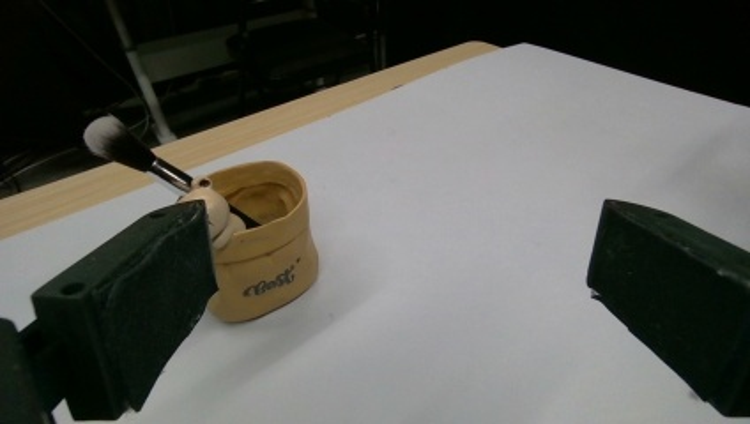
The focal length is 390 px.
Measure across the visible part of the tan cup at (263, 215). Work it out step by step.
True size ≈ 9.8 cm
Opposite edges: (263, 163), (263, 313)
Size in pixels = 313 − 163 = 150 px
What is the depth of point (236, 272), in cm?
21.9
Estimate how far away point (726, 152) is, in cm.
39.4
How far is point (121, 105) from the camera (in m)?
1.625
